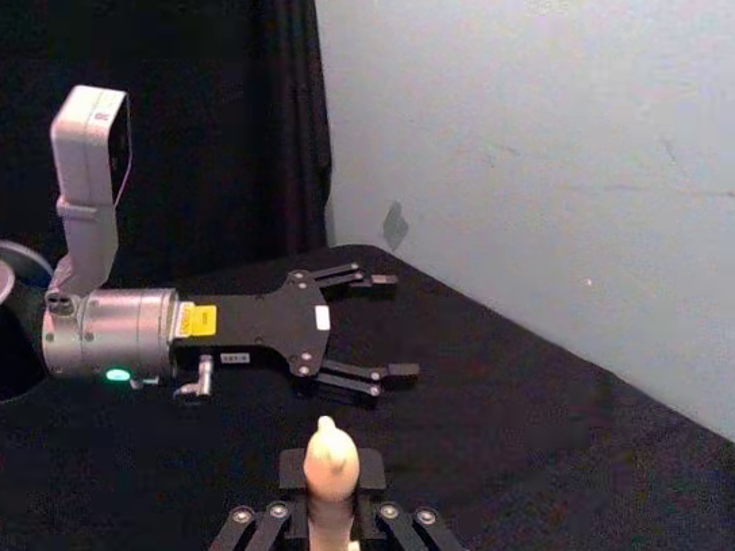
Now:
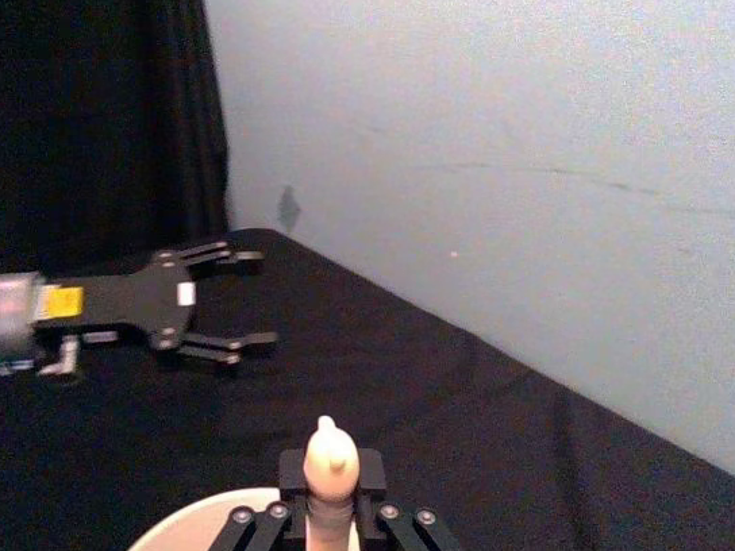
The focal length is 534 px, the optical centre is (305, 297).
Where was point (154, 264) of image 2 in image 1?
[288, 284]
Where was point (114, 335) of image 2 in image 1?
[246, 357]
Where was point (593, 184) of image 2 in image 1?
out of view
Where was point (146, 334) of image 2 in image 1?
[286, 359]
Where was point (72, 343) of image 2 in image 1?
[209, 363]
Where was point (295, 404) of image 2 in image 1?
[414, 434]
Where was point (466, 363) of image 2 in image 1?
[602, 404]
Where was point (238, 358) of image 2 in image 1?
[379, 390]
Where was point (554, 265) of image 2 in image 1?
[720, 303]
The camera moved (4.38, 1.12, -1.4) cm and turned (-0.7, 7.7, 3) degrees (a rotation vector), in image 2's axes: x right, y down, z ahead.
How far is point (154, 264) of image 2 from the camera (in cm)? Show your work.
Same point in image 1: (288, 284)
Lens distortion: small
With the camera's turn undone = (288, 284) rotated by (0.7, -7.7, -3) degrees = (215, 280)
Shift in x = 215 - 154 = 61 px
Pixels from centre = 215 - 305 = -90 px
Depth = (focal length × move right - pixels from centre × move ahead) / shift = (534 × 4.38 - (-90) × (-1.4)) / 61 = (2338.92 - 126) / 61 = 2212.92 / 61 = 36.3 cm
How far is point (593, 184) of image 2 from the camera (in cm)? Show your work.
Same point in image 1: out of view, so can't triangulate
Depth by eye ≈ 39.2 cm
